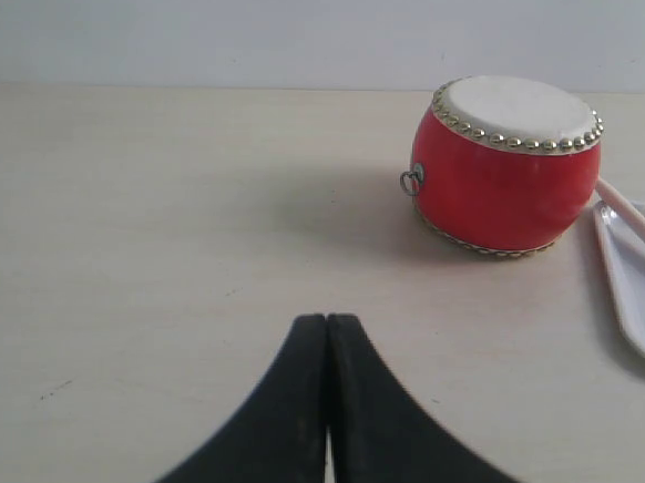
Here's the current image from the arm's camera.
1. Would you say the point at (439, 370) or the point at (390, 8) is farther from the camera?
It's the point at (390, 8).
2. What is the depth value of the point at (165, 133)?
Its depth is about 55.6 cm.
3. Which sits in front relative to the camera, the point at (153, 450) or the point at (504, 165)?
The point at (153, 450) sits closer.
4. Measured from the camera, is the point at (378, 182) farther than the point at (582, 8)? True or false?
False.
